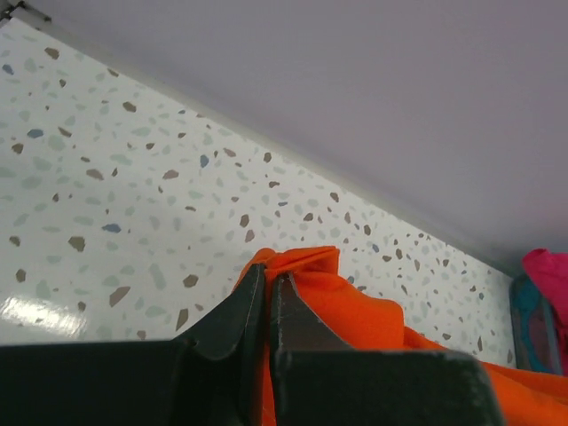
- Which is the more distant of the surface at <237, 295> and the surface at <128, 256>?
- the surface at <128, 256>
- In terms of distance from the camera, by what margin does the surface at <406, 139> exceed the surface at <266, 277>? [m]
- roughly 0.38m
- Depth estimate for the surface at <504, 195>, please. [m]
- roughly 0.56m
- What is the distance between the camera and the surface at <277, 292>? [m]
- roughly 0.11m
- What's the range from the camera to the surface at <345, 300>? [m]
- roughly 0.15m
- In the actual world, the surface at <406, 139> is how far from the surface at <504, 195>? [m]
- roughly 0.20m
